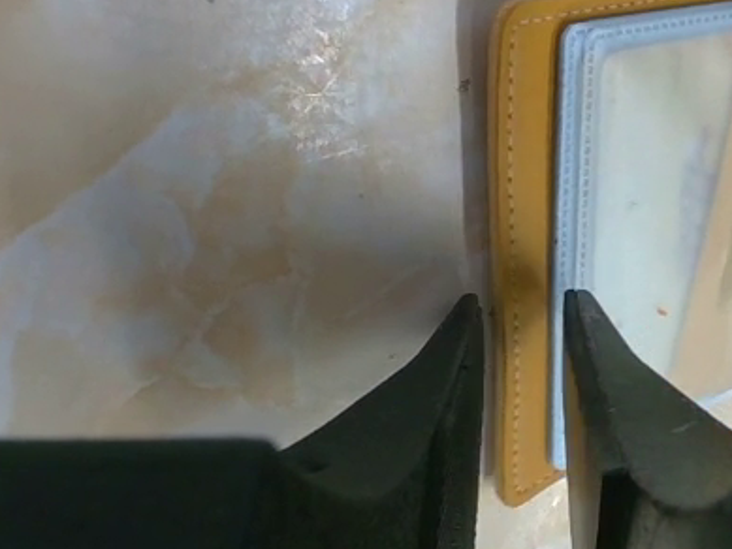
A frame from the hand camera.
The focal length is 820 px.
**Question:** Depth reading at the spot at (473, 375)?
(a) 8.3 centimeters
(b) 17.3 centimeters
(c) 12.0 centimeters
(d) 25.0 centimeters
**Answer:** c

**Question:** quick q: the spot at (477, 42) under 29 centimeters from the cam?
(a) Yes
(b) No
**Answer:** a

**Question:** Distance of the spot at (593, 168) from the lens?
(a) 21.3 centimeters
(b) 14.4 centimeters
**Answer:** b

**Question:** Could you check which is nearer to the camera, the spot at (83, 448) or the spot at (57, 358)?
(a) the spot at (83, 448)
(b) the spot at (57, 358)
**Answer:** a

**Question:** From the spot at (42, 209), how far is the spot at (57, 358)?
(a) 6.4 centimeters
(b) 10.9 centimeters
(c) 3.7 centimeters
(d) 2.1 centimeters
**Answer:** d

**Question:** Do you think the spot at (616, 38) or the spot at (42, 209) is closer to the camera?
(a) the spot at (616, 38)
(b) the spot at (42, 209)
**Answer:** b

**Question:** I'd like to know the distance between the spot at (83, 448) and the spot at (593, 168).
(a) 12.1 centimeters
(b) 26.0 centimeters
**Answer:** a

